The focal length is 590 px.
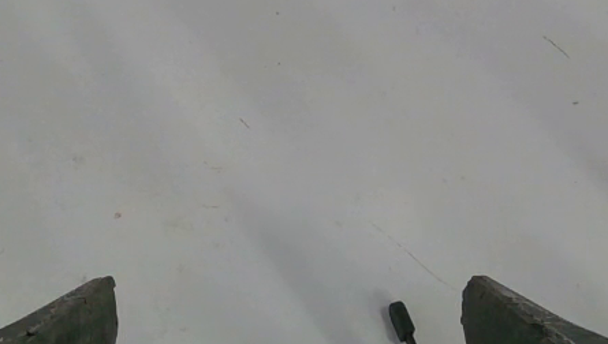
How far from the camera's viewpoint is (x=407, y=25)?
452 millimetres

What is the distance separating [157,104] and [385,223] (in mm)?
177

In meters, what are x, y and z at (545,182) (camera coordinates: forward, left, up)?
(0.391, -0.160, -0.007)

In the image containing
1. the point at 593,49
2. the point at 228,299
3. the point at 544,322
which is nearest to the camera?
the point at 544,322

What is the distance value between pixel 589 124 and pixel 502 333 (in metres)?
0.341

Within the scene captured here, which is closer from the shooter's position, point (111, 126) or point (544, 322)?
point (544, 322)

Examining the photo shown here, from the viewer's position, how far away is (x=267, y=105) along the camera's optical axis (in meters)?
0.414

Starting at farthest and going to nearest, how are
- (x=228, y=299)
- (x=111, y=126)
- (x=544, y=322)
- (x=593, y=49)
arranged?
1. (x=593, y=49)
2. (x=111, y=126)
3. (x=228, y=299)
4. (x=544, y=322)

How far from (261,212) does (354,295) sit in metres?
0.079

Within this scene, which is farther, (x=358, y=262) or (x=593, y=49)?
(x=593, y=49)

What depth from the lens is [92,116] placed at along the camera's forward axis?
0.405 meters

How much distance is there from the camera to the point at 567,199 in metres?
0.386

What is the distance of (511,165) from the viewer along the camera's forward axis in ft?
1.301

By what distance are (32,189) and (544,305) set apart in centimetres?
32.9

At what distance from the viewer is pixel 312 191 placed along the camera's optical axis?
15.06 inches

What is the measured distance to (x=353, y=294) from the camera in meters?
0.350

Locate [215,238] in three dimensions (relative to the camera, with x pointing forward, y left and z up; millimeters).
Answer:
(365, 55, -42)

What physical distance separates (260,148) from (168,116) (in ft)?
0.223

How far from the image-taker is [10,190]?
0.376 meters

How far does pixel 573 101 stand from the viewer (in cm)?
42.3

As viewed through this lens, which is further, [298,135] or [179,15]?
[179,15]

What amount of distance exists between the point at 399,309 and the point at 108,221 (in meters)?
0.188

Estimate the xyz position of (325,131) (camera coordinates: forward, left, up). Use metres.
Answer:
(0.405, -0.015, 0.027)
